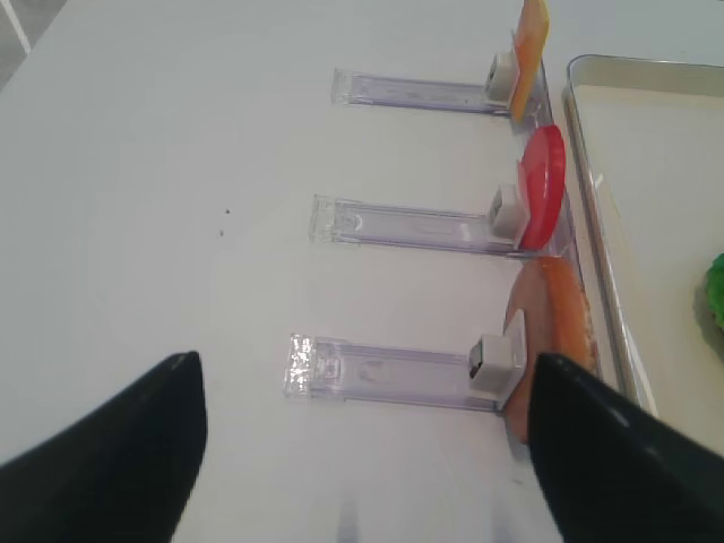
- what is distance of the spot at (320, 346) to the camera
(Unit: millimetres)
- 342mm from the camera.
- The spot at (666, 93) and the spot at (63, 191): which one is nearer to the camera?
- The spot at (63, 191) is closer.
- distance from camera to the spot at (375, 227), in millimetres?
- About 399mm.
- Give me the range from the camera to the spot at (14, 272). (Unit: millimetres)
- I'd estimate 365mm.
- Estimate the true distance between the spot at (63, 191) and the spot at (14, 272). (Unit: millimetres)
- I'd say 71mm.
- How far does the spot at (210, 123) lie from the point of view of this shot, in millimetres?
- 457mm or so.
